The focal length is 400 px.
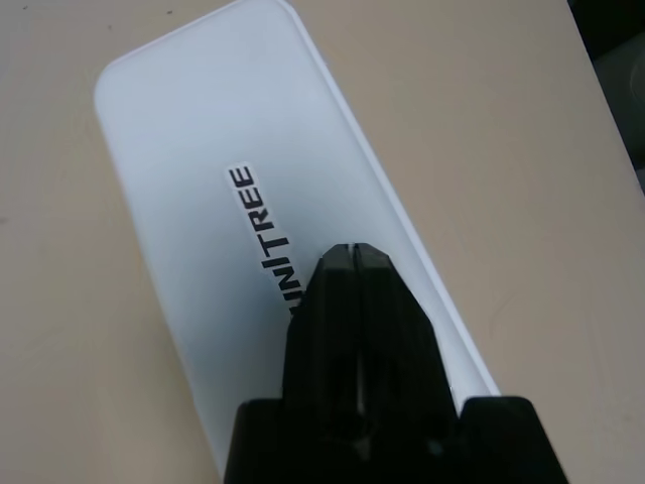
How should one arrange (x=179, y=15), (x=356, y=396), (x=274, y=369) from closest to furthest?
(x=356, y=396), (x=274, y=369), (x=179, y=15)

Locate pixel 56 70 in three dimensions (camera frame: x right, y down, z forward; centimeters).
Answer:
(-12.4, -8.1, 18.3)

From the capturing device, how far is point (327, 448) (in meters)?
0.057

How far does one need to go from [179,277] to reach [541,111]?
0.516 ft

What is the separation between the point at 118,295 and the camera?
0.514 ft

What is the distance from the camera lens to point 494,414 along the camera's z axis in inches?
2.43

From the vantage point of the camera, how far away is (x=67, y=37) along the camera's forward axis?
0.613 ft

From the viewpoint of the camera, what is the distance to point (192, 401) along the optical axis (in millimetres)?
145

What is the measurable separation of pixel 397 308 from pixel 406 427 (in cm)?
2.6

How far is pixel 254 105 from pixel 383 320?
11.8 cm

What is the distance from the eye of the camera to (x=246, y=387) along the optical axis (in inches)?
5.48

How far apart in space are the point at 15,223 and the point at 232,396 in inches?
4.72

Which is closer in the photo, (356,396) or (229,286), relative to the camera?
(356,396)

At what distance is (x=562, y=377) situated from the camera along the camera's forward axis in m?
0.138

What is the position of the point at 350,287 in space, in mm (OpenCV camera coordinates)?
(6, 10, 89)

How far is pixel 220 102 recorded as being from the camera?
0.538 ft

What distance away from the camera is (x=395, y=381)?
67 mm

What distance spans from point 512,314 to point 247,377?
9.8 centimetres

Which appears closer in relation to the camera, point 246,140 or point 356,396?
point 356,396

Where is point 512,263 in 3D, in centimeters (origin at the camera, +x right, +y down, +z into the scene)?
(7.1, 0.7, 14.8)

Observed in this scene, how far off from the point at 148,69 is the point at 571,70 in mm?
175

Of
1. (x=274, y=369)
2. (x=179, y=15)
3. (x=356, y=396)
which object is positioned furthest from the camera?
(x=179, y=15)
